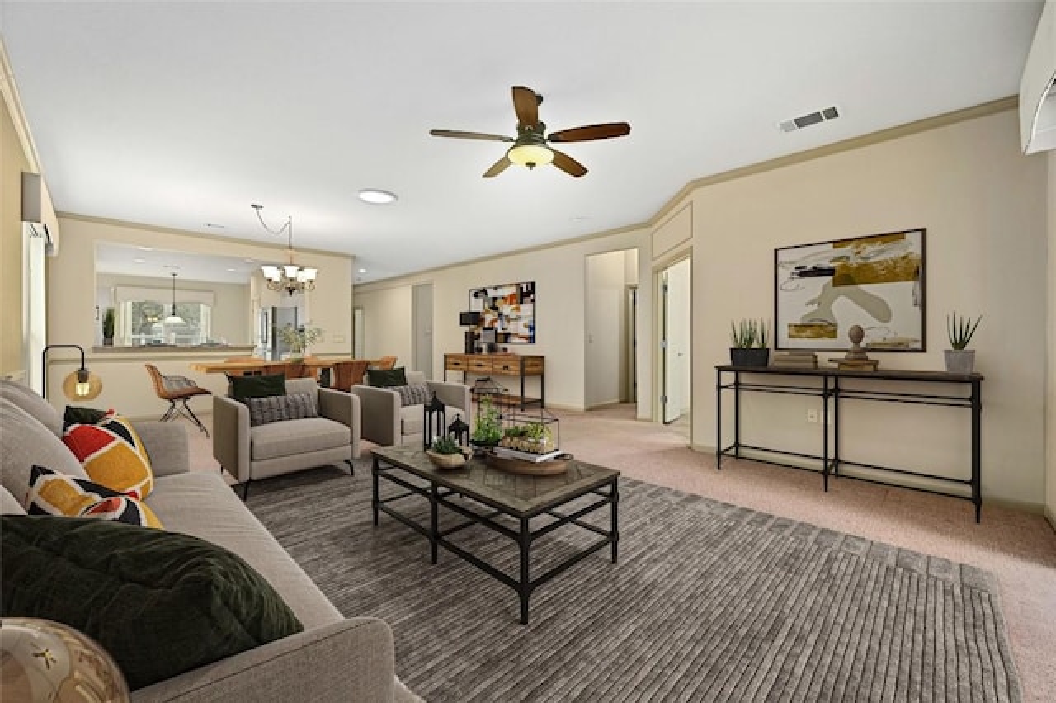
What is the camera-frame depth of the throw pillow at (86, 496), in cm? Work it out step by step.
Edges: (26, 503), (159, 518)
True size parallel to the image plane ≈ 34.6 cm
Size in the image = √((159 - 26)² + (518 - 503)²) = 134 px
Focal length ≈ 460 px
Distance from the camera = focal length × true size / size in the image = 460 × 34.6 / 134 = 118.8 cm
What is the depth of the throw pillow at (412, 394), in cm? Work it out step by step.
Edges: (399, 396), (429, 392)
True size parallel to the image plane ≈ 29.0 cm
Size in the image = √((429 - 399)² + (396 - 392)²) = 30 px
Distance from the camera = focal length × true size / size in the image = 460 × 29.0 / 30 = 444.7 cm
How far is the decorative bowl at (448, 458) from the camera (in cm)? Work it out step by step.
Edges: (426, 455), (466, 460)
True size parallel to the image plane ≈ 19.8 cm
Size in the image = √((466 - 426)² + (460 - 455)²) = 40 px
Distance from the camera = focal length × true size / size in the image = 460 × 19.8 / 40 = 227.7 cm
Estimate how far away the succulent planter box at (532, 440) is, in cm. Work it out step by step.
Edges: (494, 449), (561, 449)
True size parallel to the image plane ≈ 33.4 cm
Size in the image = 561 - 494 = 67 px
Distance from the camera = focal length × true size / size in the image = 460 × 33.4 / 67 = 229.3 cm
